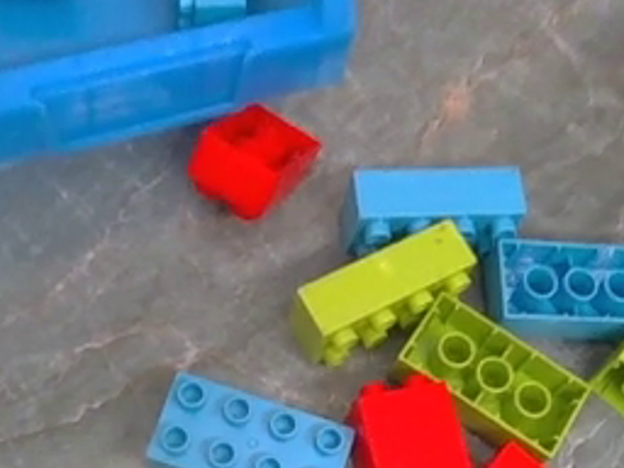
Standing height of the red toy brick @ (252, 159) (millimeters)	35
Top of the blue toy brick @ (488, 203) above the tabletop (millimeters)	31
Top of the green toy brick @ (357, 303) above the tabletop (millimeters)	32
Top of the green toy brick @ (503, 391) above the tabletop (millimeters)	23
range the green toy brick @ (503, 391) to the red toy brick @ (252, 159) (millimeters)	120
